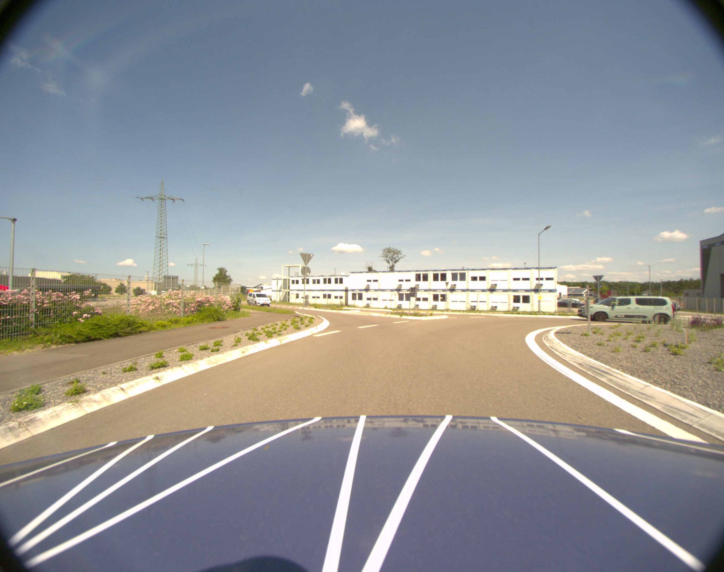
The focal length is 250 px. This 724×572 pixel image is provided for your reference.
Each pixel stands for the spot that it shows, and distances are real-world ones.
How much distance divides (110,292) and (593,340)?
50.2 ft

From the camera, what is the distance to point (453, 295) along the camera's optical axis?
34.4 meters

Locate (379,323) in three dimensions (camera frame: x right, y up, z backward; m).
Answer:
(0.94, -1.97, -14.64)

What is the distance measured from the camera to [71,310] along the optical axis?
7.40 meters

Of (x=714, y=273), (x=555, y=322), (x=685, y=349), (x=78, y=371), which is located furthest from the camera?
(x=714, y=273)

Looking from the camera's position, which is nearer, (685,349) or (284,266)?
(685,349)

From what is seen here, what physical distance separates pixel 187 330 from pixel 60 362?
14.9 feet

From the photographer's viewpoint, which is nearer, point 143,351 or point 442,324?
point 143,351

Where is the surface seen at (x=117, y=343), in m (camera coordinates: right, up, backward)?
(-7.36, -1.63, -7.60)

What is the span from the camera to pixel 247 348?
293 inches

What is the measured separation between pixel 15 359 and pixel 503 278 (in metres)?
37.0

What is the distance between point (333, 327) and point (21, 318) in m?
9.43

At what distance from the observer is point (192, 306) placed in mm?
12265

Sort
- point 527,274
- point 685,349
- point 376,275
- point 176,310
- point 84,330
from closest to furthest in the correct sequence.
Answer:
point 685,349, point 84,330, point 176,310, point 527,274, point 376,275

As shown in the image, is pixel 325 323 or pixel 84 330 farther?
pixel 325 323

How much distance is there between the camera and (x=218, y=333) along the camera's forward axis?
32.0ft

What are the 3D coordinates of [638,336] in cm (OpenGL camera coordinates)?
(876, -152, -811)

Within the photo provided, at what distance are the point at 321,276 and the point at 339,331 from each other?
39.3m

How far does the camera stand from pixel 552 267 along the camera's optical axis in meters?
30.3

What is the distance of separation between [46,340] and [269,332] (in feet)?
19.5

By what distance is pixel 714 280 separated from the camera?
167 ft

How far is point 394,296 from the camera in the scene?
37.3 metres

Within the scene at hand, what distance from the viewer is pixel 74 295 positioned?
292 inches
